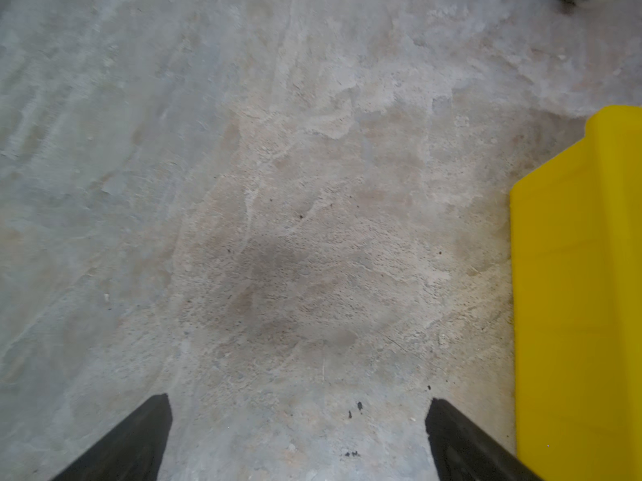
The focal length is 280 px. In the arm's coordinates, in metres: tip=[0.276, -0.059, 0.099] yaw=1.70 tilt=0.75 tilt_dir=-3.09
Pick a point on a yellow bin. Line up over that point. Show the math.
Yellow bin: pixel (608, 210)
Spot straight below the gripper: (295, 363)
Gap right in the image ≈ 0.161 m
Gap up in the image ≈ 0.076 m
Image right, in the arm's axes = (cos(yaw), sin(yaw)) = (cos(1.70), sin(1.70)) = (-0.129, 0.992)
Image up, in the arm's axes = (-sin(yaw), cos(yaw)) = (-0.992, -0.129)
Move = gap right * image right + gap up * image up = 0.161 * (-0.129, 0.992) + 0.076 * (-0.992, -0.129) = (-0.096, 0.150) m
Goal = tip + move = (0.276, -0.059) + (-0.096, 0.150) = (0.180, 0.091) m
Length of the move = sqrt((-0.096)^2 + 0.150^2) = 0.178 m
Lined up before the move (within 0.02 m)? 0.178 >= 0.02, so no
